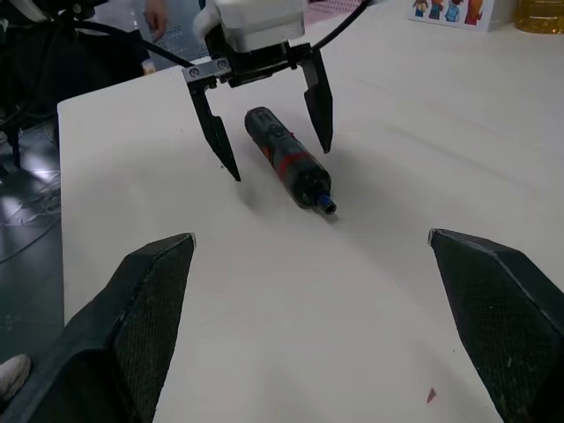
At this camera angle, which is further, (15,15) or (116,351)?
(15,15)

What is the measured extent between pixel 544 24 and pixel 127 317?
0.661m

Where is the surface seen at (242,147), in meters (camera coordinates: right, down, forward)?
(-0.036, -0.069, 0.364)

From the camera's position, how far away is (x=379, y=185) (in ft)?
0.937

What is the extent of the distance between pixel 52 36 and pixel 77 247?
0.530 ft

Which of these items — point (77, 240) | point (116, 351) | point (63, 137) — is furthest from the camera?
point (63, 137)

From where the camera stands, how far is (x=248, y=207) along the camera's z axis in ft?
0.948

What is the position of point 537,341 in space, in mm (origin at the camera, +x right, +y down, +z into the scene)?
(46, 22, 61)

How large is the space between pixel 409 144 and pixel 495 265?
27.4cm

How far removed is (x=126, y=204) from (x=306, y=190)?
17.1 centimetres

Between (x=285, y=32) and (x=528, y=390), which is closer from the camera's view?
(x=528, y=390)

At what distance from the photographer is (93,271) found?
0.869 feet

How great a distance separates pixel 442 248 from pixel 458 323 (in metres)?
0.020

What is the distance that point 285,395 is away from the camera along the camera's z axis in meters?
0.167

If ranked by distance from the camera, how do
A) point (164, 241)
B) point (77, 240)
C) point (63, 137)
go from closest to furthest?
point (164, 241), point (77, 240), point (63, 137)

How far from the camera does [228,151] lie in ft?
0.855

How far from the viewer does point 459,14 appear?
0.560 metres

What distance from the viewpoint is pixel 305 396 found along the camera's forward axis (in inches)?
6.53

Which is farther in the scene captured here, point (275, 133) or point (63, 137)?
point (63, 137)

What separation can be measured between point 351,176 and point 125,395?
0.264m

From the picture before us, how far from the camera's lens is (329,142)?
0.891 feet

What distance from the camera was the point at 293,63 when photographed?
0.258m

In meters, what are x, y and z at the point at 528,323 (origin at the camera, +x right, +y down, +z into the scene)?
(0.046, 0.020, 0.063)
